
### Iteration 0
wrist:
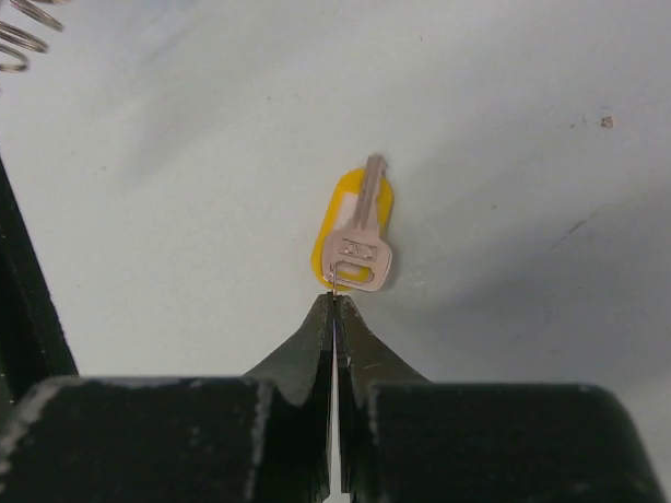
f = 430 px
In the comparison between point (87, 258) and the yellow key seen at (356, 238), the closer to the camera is the yellow key seen at (356, 238).

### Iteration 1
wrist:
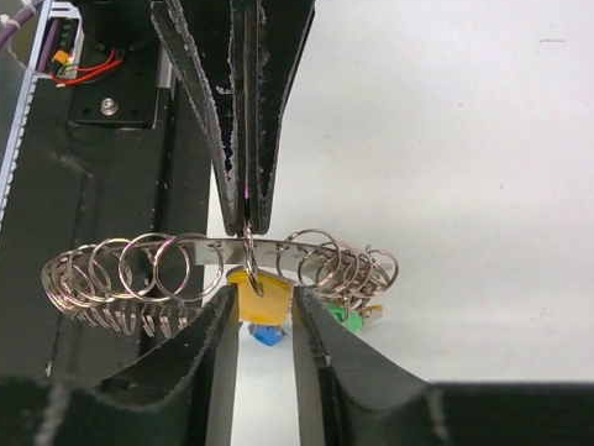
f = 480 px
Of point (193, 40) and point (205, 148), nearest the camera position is point (193, 40).
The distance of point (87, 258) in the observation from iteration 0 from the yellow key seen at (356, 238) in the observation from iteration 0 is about 14 centimeters.
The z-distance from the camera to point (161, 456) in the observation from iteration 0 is 3 centimeters.
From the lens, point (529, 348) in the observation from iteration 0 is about 14 centimeters away.
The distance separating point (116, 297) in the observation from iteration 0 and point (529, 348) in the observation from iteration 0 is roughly 18 centimeters.
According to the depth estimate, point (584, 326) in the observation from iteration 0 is 14 centimeters from the camera.
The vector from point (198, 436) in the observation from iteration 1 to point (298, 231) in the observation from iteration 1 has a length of 32 centimeters.
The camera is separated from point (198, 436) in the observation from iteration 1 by 6 centimeters.
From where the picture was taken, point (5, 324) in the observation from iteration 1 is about 34 centimeters away.
